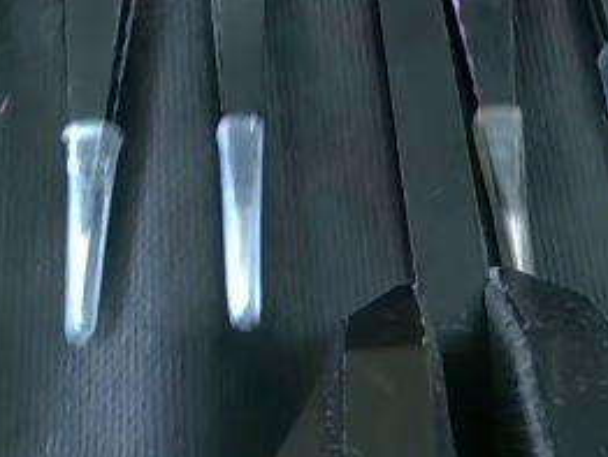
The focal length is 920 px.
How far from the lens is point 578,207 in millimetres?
113

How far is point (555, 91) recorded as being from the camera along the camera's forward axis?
0.12m

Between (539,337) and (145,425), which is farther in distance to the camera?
(145,425)

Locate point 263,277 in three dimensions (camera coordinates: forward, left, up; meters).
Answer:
(0.109, 0.005, -0.006)

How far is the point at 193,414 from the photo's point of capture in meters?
0.10

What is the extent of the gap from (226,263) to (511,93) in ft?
0.14

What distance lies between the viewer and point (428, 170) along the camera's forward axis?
113 mm

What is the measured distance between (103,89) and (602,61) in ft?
0.21

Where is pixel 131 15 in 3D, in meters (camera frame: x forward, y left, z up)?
(0.119, 0.022, 0.027)

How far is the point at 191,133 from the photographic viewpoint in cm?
11.4

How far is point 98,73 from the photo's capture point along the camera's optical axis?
0.376ft

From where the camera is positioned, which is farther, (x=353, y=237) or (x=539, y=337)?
(x=353, y=237)

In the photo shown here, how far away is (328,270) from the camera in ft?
0.36

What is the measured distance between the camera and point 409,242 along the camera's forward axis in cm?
11.1

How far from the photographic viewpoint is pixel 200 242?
110 mm

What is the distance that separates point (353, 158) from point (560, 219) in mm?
27

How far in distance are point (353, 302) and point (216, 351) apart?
0.67 inches

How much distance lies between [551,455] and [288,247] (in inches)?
2.02

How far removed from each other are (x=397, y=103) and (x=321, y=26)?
0.049 feet

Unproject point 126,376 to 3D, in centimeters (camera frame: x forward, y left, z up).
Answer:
(10.6, 2.0, -1.7)
